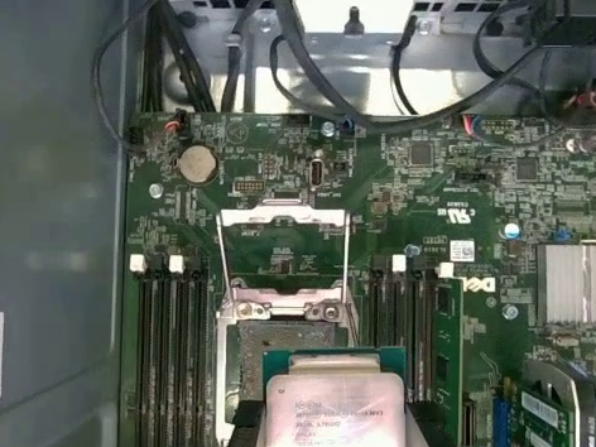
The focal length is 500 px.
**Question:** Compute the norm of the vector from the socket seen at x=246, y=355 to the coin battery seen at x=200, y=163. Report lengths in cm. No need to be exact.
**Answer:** 11

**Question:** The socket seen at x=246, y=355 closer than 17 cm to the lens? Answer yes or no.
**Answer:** no

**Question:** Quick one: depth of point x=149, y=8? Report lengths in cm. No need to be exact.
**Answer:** 27

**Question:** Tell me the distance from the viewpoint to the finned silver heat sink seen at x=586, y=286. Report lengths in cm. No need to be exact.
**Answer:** 26

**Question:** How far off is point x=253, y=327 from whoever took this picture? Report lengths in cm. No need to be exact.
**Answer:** 27

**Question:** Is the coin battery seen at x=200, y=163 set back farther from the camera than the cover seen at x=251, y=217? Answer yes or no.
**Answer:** yes

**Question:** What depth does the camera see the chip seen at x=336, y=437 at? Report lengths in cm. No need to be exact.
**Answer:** 15

